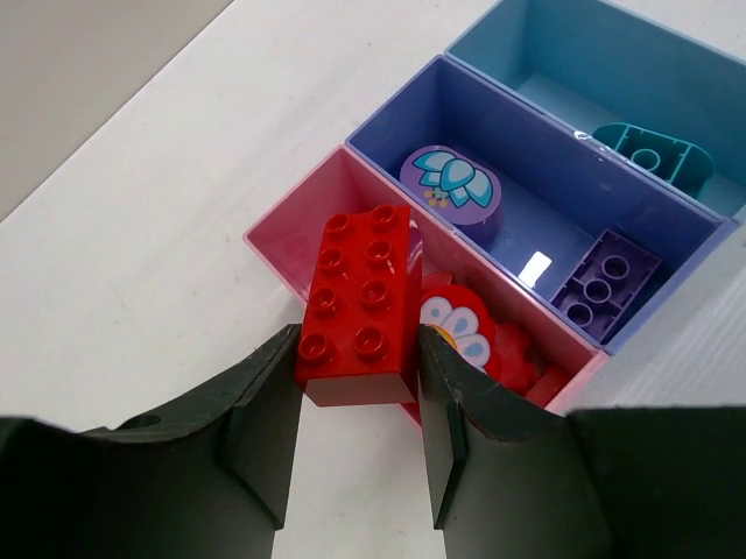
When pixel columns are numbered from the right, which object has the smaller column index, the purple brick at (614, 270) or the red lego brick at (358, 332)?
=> The purple brick
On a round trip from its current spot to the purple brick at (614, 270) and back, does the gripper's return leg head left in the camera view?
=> Yes
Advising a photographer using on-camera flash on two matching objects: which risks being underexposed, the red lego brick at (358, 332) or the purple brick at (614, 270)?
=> The purple brick
